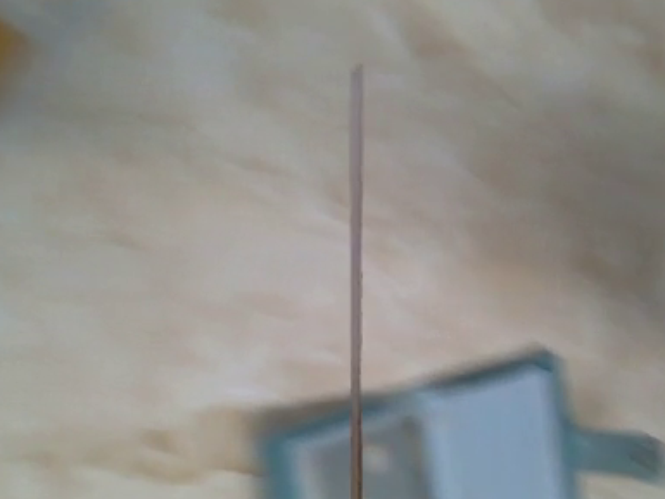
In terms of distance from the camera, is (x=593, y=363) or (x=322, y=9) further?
(x=593, y=363)

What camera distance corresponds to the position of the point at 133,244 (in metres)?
0.237

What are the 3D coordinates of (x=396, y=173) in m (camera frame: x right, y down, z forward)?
(0.027, -0.032, 0.292)

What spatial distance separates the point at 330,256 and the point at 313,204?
22 mm

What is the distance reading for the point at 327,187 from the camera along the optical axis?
0.903 feet

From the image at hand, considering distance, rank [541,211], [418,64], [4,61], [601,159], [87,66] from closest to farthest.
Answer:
[4,61], [87,66], [418,64], [541,211], [601,159]

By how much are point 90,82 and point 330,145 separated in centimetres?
9.2

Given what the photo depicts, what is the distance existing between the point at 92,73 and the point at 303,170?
83mm

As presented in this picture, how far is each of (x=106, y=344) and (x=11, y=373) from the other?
30mm

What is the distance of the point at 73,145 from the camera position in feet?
0.757

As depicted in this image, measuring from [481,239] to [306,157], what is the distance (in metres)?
0.092

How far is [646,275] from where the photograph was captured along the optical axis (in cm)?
36.3

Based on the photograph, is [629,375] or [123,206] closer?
[123,206]

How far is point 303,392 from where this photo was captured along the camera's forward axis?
26.1 centimetres

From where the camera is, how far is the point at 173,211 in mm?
245

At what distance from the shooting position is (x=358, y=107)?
0.280 meters

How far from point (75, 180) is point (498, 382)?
0.191 meters

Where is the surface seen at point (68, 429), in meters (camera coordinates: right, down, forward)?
(-0.087, 0.059, 0.220)

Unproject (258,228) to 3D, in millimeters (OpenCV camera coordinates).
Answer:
(-28, -8, 259)

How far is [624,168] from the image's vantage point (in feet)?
1.186

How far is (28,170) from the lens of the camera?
8.80 inches

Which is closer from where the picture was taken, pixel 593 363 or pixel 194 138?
pixel 194 138

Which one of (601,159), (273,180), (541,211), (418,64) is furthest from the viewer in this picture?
(601,159)
